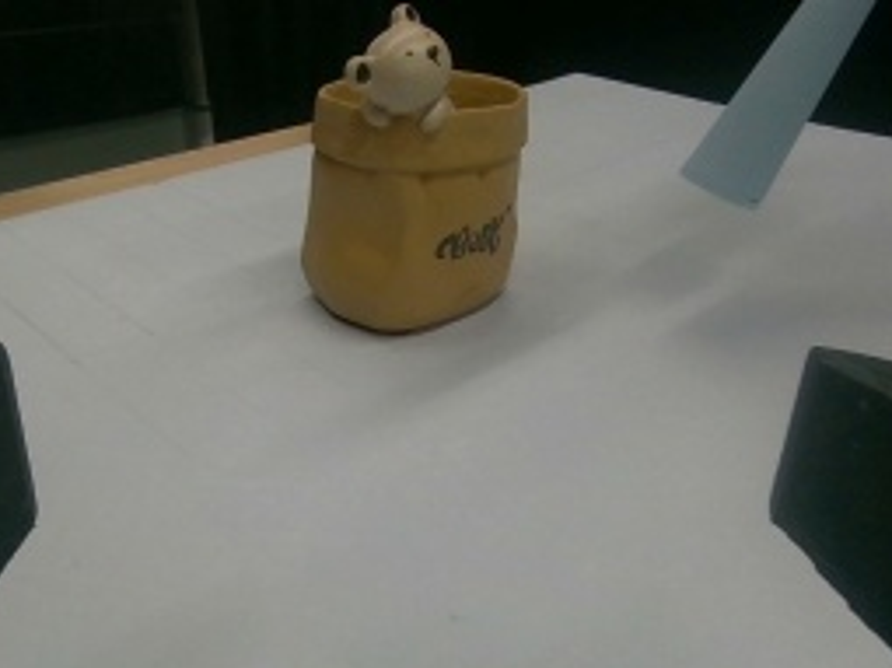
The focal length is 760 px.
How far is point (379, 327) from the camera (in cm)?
27.7
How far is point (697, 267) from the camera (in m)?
0.333
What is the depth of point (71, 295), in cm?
30.8
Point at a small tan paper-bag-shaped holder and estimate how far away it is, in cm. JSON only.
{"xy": [411, 211], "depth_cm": 25.5}
